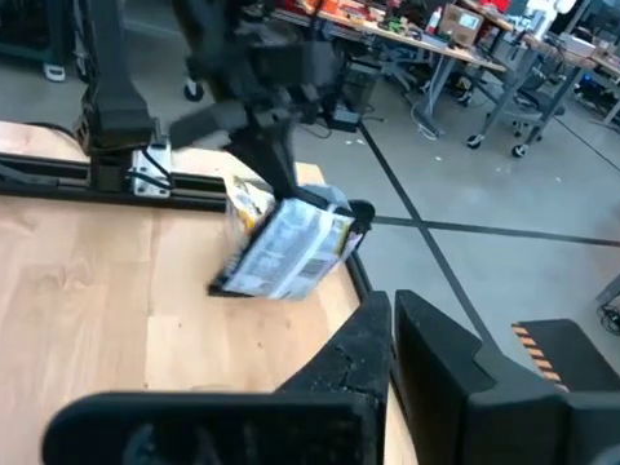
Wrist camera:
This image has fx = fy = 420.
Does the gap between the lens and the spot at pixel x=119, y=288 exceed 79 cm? No
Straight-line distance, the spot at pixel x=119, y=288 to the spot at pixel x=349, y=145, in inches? 101.3 in
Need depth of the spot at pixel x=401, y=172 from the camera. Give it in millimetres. 2904 mm
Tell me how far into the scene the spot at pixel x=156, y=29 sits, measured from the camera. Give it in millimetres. 3079 mm
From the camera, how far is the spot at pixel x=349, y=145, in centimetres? 297.1 cm
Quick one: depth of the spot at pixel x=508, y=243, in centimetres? 260.7 cm
